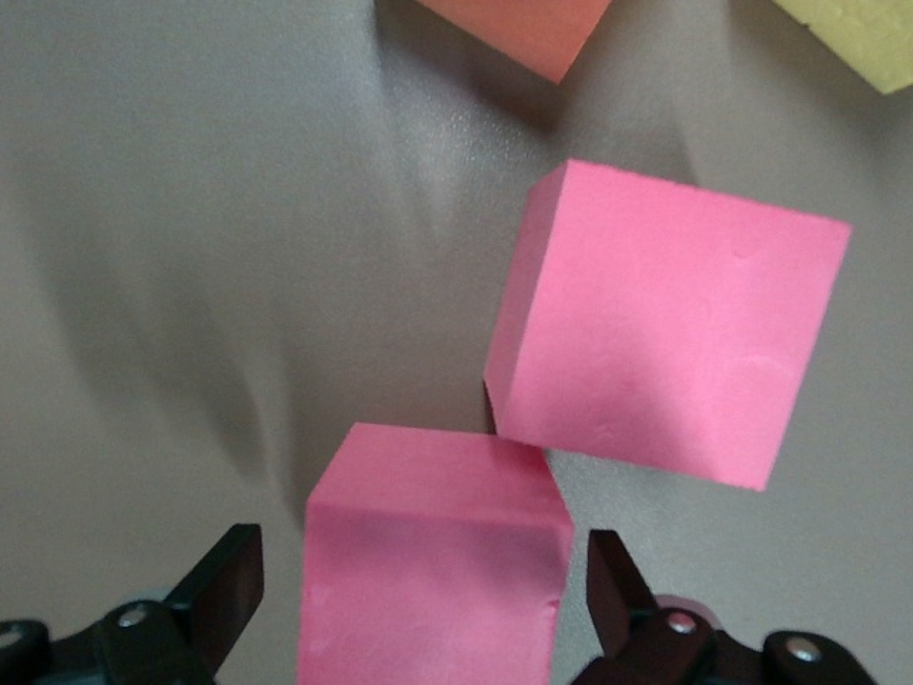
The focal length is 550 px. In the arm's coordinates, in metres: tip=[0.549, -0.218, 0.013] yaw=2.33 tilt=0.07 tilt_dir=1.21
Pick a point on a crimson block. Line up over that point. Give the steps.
Crimson block: at (428, 557)
Spot straight below the gripper: (426, 557)
Gap right in the picture ≈ 0.002 m
Gap up in the picture ≈ 0.021 m
Picture right, in the arm's axes = (cos(yaw), sin(yaw)) = (cos(2.33), sin(2.33)) = (-0.688, 0.725)
Picture up, in the arm's axes = (-sin(yaw), cos(yaw)) = (-0.725, -0.688)
Move = gap right × picture right + gap up × picture up = 0.002 × (-0.688, 0.725) + 0.021 × (-0.725, -0.688) = (-0.017, -0.013) m
Goal = tip + move = (0.549, -0.218) + (-0.017, -0.013) = (0.532, -0.231) m
Distance to move = √((-0.017)² + (-0.013)²) = 0.021 m
Lined up already (within 0.02 m)? 0.021 ≥ 0.02, so no
